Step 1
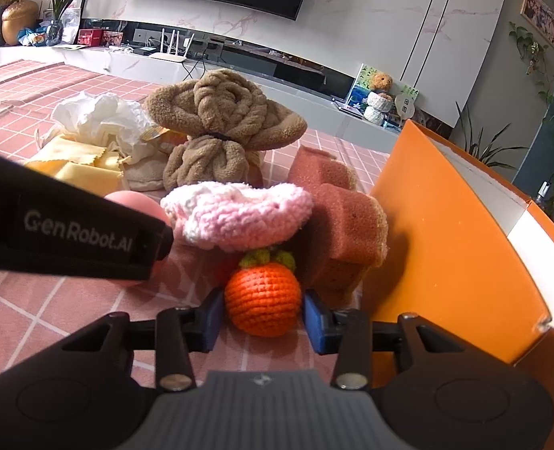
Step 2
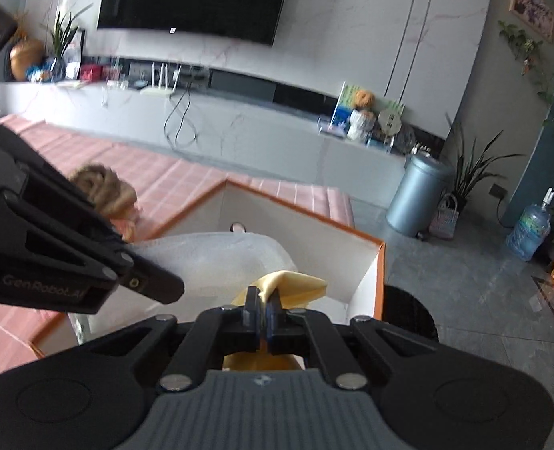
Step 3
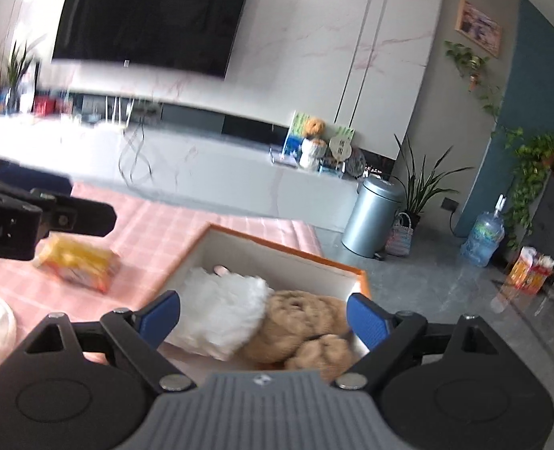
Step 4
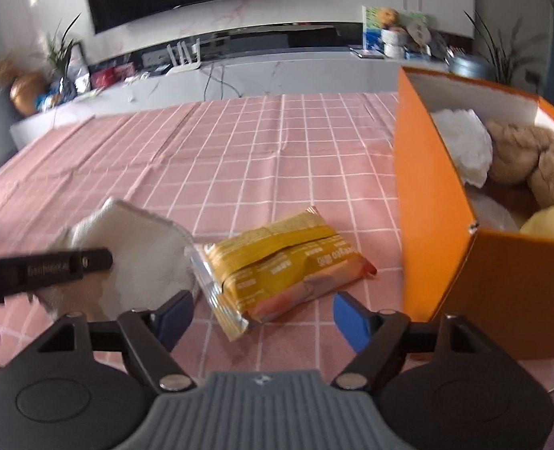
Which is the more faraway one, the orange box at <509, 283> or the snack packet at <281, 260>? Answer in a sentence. Of the orange box at <509, 283> and the snack packet at <281, 260>, the one farther from the camera is the snack packet.
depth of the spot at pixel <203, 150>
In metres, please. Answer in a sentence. The spot at pixel <203, 150> is at a depth of 0.415m.
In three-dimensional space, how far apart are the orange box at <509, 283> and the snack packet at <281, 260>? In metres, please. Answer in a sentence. Measured in 3D, the distance from the orange box at <509, 283> to the snack packet at <281, 260> is 0.140m.
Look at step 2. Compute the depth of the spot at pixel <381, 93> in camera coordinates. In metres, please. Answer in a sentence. Relative to the camera, the spot at pixel <381, 93> sits at a depth of 1.576m.
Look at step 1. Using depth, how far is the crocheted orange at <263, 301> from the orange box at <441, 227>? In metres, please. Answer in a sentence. The vector from the crocheted orange at <263, 301> to the orange box at <441, 227> has a length of 0.096m.
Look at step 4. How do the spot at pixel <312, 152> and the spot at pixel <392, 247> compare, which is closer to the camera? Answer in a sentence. The nearer to the camera, of the spot at pixel <312, 152> and the spot at pixel <392, 247>, is the spot at pixel <392, 247>.
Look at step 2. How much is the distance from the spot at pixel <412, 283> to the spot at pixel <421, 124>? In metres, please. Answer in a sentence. As the crow flies, the spot at pixel <412, 283> to the spot at pixel <421, 124> is 1.024m.
